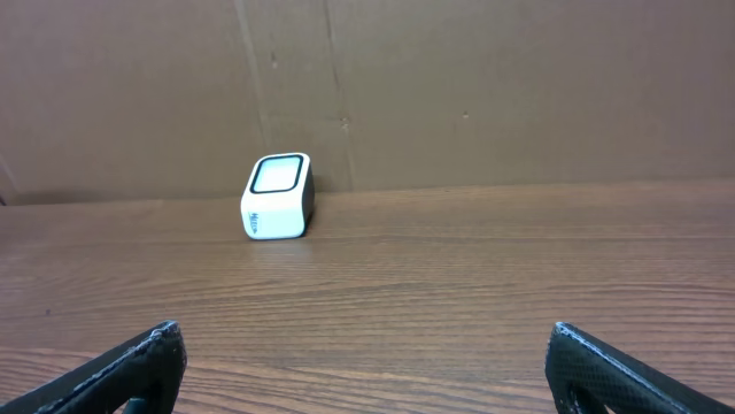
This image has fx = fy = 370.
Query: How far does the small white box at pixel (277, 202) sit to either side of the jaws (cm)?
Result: Left: 12.2 cm
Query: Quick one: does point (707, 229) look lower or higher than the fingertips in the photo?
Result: Higher
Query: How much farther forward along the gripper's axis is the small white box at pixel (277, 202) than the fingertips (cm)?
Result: 39.6 cm
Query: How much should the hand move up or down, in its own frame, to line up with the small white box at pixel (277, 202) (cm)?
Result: Down: 13.9 cm
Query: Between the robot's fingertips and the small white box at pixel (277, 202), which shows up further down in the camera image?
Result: The robot's fingertips
